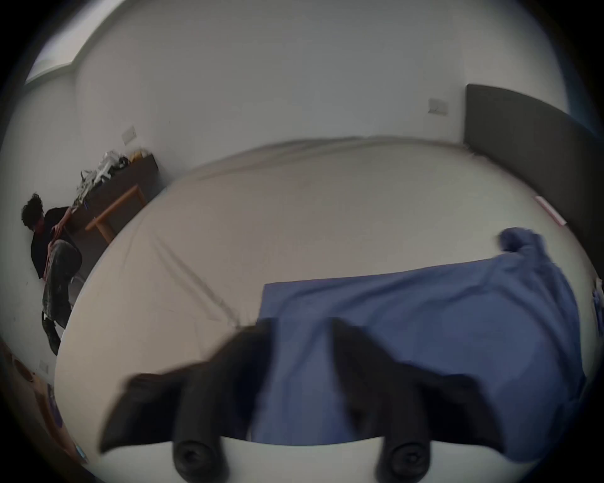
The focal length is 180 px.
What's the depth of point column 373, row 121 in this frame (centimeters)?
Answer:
About 85.9 cm.
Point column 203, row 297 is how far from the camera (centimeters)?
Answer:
23.7 cm from the camera.
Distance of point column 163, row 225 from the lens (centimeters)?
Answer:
The depth is 44.7 cm.
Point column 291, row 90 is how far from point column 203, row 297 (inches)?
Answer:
My estimate is 41.7 in.
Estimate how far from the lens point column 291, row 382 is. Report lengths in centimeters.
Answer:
Depth: 13.6 cm.
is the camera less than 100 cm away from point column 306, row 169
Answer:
Yes
